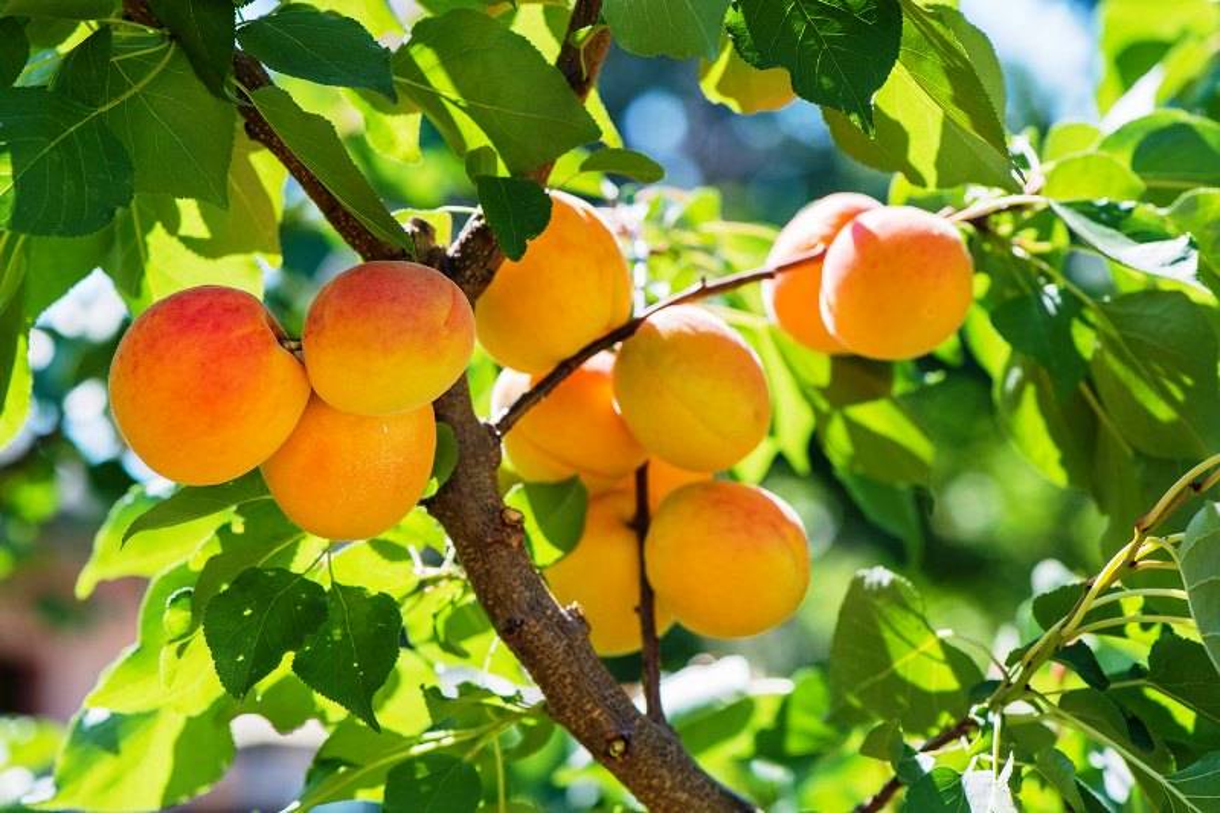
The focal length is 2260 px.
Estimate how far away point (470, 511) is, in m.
0.590
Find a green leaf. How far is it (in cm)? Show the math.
Location: (491, 89)
Edges: (410, 38), (581, 144)
Apparent size = sqrt((581 - 410)^2 + (144 - 38)^2) = 201 px
Actual size ≈ 5.0 cm
Depth = focal length * actual size / apparent size = 2260 * 5.0 / 201 = 56.2 cm
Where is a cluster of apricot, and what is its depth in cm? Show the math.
Location: (632, 426)
Edges: (554, 192), (741, 636)
Apparent size = sqrt((741 - 554)^2 + (636 - 192)^2) = 482 px
Actual size ≈ 13.7 cm
Depth = focal length * actual size / apparent size = 2260 * 13.7 / 482 = 64.2 cm
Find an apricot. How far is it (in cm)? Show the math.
Location: (206, 386)
Edges: (179, 481), (234, 289)
Apparent size = sqrt((234 - 179)^2 + (481 - 289)^2) = 200 px
Actual size ≈ 4.7 cm
Depth = focal length * actual size / apparent size = 2260 * 4.7 / 200 = 53.1 cm
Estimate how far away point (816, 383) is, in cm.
72.5
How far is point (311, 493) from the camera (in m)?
0.543
